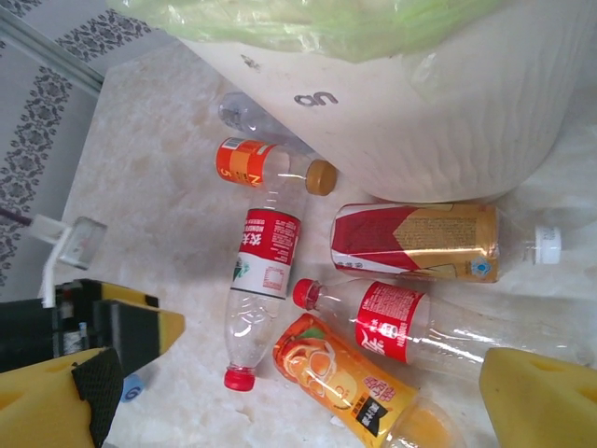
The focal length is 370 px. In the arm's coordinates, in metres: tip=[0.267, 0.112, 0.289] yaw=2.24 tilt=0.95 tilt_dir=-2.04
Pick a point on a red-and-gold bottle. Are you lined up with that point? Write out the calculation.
Red-and-gold bottle: pixel (419, 242)
Going straight down, the gripper lands at: (455, 369)
Offset right in the image: about -0.009 m
Offset up in the image: about 0.099 m
Image right, in the arm's axes = (cos(yaw), sin(yaw)) = (cos(2.24), sin(2.24)) = (-0.620, 0.784)
Image up, in the arm's axes = (-sin(yaw), cos(yaw)) = (-0.784, -0.620)
Move = offset right * image right + offset up * image up = -0.009 * (-0.620, 0.784) + 0.099 * (-0.784, -0.620) = (-0.072, -0.068) m
New position = tip + move = (0.267, 0.112) + (-0.072, -0.068) = (0.195, 0.044) m
Distance to move = sqrt((-0.072)^2 + (-0.068)^2) = 0.099 m
Lined up (within 0.02 m)? 0.099 >= 0.02, so no
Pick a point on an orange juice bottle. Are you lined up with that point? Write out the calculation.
Orange juice bottle: pixel (354, 383)
Going straight down, the gripper lands at: (455, 369)
Offset right in the image: about -0.076 m
Offset up in the image: about -0.010 m
Image right, in the arm's axes = (cos(yaw), sin(yaw)) = (cos(2.24), sin(2.24)) = (-0.620, 0.784)
Image up, in the arm's axes = (-sin(yaw), cos(yaw)) = (-0.784, -0.620)
Move = offset right * image right + offset up * image up = -0.076 * (-0.620, 0.784) + (-0.010) * (-0.784, -0.620) = (0.055, -0.053) m
New position = tip + move = (0.267, 0.112) + (0.055, -0.053) = (0.322, 0.059) m
Distance to move = sqrt(0.055^2 + (-0.053)^2) = 0.076 m
Lined up (within 0.02 m)? 0.076 >= 0.02, so no
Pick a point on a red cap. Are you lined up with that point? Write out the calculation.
Red cap: pixel (240, 379)
Going straight down, the gripper lands at: (455, 369)
Offset right in the image: about -0.208 m
Offset up in the image: about -0.008 m
Image right, in the arm's axes = (cos(yaw), sin(yaw)) = (cos(2.24), sin(2.24)) = (-0.620, 0.784)
Image up, in the arm's axes = (-sin(yaw), cos(yaw)) = (-0.784, -0.620)
Move = offset right * image right + offset up * image up = -0.208 * (-0.620, 0.784) + (-0.008) * (-0.784, -0.620) = (0.135, -0.158) m
New position = tip + move = (0.267, 0.112) + (0.135, -0.158) = (0.402, -0.046) m
Distance to move = sqrt(0.135^2 + (-0.158)^2) = 0.208 m
Lined up (within 0.02 m)? 0.208 >= 0.02, so no
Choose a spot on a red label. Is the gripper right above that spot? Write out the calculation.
Red label: pixel (401, 322)
Going straight down, the gripper lands at: (455, 369)
Offset right in the image: about -0.031 m
Offset up in the image: about 0.036 m
Image right, in the arm's axes = (cos(yaw), sin(yaw)) = (cos(2.24), sin(2.24)) = (-0.620, 0.784)
Image up, in the arm's axes = (-sin(yaw), cos(yaw)) = (-0.784, -0.620)
Move = offset right * image right + offset up * image up = -0.031 * (-0.620, 0.784) + 0.036 * (-0.784, -0.620) = (-0.009, -0.047) m
New position = tip + move = (0.267, 0.112) + (-0.009, -0.047) = (0.258, 0.065) m
Distance to move = sqrt((-0.009)^2 + (-0.047)^2) = 0.048 m
Lined up (within 0.02 m)? 0.048 >= 0.02, so no
